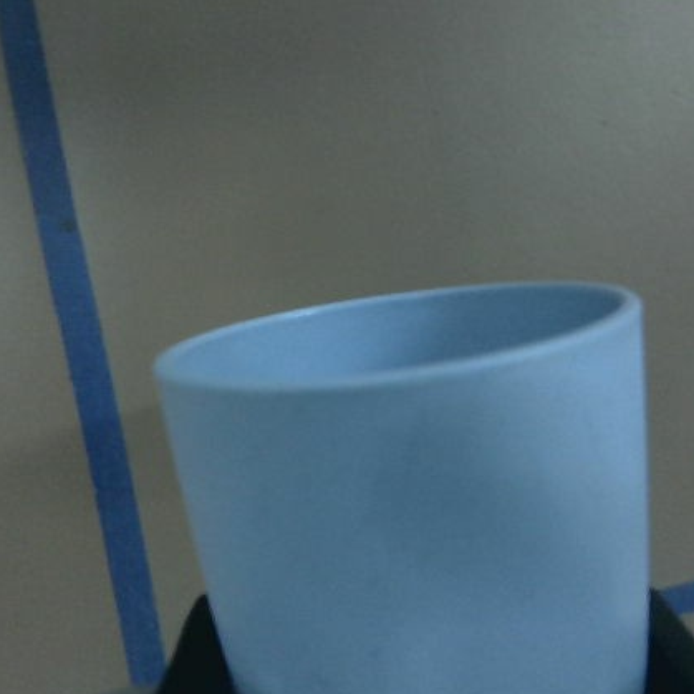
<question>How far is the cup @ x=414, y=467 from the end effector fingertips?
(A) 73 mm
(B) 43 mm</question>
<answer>(A) 73 mm</answer>
